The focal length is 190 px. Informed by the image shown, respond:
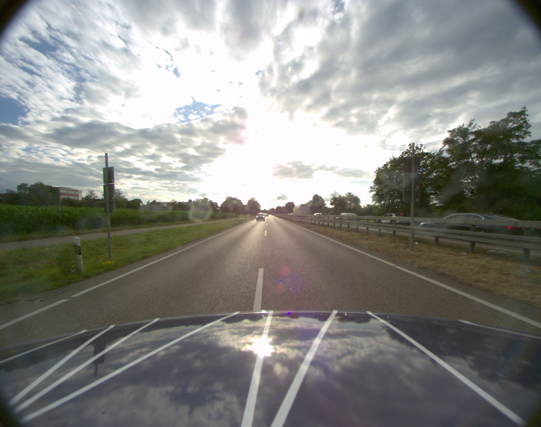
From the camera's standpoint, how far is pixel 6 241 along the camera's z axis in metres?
9.44

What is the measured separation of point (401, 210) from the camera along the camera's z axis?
2798 cm

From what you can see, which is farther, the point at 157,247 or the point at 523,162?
the point at 523,162

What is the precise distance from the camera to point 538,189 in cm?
1478

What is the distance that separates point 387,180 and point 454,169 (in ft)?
25.7

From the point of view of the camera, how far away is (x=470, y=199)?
62.0 feet

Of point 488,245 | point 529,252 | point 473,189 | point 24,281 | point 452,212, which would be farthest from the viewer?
point 452,212

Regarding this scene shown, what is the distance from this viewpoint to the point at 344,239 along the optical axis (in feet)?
35.5

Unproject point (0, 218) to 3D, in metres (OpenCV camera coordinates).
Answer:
(-14.16, 0.14, 9.92)

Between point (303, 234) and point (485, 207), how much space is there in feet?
59.0

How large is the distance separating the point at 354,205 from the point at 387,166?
1727 centimetres

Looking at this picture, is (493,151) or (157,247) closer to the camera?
(157,247)

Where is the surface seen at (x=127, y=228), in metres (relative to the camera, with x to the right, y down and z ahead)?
(-13.16, 1.17, 17.37)

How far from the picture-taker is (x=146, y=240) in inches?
490

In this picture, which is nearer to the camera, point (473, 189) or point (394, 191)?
point (473, 189)

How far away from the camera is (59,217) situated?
12.5m

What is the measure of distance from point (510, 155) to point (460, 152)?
300cm

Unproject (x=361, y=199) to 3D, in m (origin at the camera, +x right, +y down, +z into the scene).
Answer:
(21.61, -3.89, 45.84)

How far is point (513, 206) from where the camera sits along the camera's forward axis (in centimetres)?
1516

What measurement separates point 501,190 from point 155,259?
25.9 metres

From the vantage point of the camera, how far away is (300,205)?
52.9m

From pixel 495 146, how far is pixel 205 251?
24.8 meters

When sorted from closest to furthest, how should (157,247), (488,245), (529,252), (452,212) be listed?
(529,252) → (488,245) → (157,247) → (452,212)
